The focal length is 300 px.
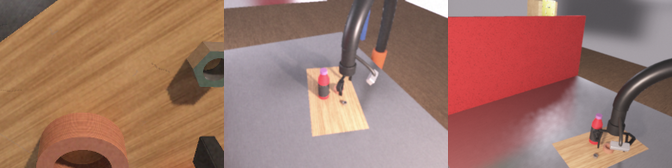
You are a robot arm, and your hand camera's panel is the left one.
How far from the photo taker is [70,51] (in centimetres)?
14.5

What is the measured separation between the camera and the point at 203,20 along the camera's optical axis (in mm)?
143

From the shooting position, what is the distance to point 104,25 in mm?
139

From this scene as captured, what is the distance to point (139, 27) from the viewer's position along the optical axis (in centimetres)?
14.2

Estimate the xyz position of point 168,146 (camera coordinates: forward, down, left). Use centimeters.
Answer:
(18.6, 3.7, -3.3)

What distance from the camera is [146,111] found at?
0.17m

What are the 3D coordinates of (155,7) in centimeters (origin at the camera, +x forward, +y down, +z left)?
(13.7, -3.4, -2.0)

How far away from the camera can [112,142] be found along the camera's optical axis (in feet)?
0.51

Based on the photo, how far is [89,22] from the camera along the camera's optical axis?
0.452 feet

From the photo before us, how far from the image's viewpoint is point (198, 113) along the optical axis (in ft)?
0.57

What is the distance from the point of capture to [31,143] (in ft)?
0.58
